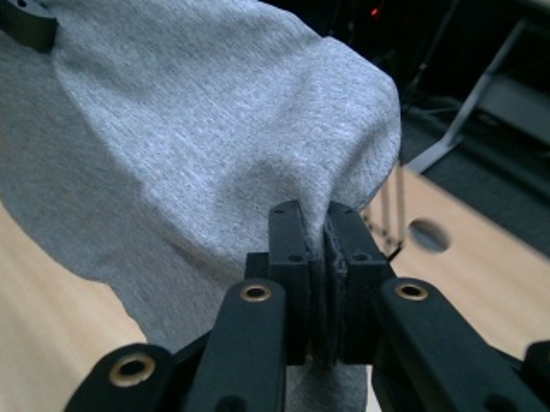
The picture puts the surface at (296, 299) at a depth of 8 centimeters.
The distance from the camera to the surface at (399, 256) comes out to 40 centimeters.
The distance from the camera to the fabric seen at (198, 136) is 16 centimeters.
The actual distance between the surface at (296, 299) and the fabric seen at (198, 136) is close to 10 centimeters.
